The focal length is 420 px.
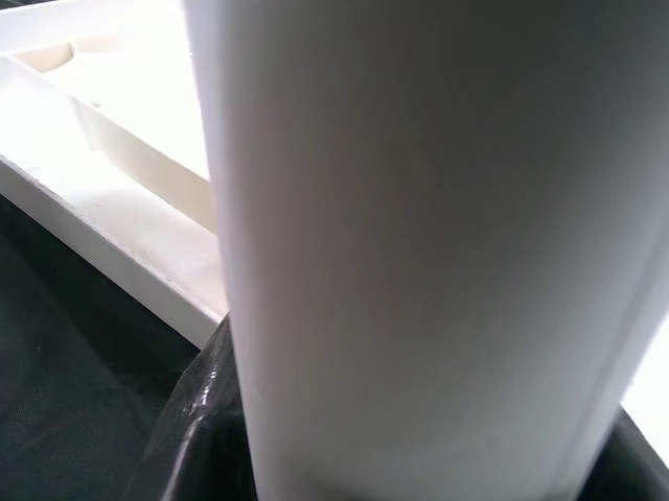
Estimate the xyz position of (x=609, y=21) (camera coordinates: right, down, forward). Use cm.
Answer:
(2.4, -2.0, 3.7)

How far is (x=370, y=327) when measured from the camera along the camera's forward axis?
5.2cm

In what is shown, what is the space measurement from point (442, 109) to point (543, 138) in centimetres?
1.1

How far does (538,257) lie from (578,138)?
13mm

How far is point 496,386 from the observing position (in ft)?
0.180

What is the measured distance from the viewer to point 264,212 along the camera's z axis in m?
0.051

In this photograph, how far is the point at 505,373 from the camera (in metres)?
0.054

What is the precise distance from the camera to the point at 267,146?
4.7 centimetres

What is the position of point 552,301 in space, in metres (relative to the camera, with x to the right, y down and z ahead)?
(0.026, 0.007, 0.050)

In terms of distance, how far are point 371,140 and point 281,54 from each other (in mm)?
13

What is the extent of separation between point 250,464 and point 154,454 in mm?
15

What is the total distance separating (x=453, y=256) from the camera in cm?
4.7

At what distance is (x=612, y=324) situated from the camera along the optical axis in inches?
2.14

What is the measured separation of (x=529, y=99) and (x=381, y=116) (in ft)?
0.047

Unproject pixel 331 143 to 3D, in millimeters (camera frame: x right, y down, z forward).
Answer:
(0, -11, 44)

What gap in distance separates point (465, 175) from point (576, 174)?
0.038 feet

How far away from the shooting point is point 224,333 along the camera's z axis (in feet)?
0.235

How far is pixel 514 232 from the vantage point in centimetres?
4.6
